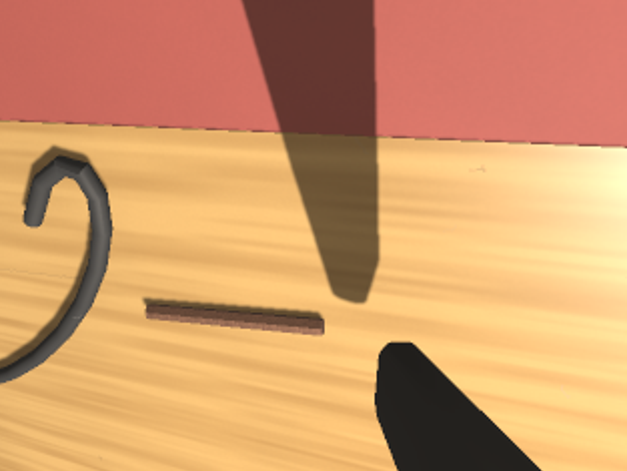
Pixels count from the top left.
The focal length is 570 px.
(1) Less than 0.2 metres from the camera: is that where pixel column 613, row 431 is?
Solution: Yes.
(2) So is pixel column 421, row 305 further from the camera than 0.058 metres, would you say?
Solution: Yes.
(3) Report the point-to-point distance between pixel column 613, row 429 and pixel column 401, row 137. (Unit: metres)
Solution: 0.079
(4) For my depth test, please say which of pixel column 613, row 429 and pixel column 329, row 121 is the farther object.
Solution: pixel column 613, row 429
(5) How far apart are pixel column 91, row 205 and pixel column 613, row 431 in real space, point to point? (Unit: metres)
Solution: 0.122
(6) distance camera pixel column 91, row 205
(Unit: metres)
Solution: 0.125
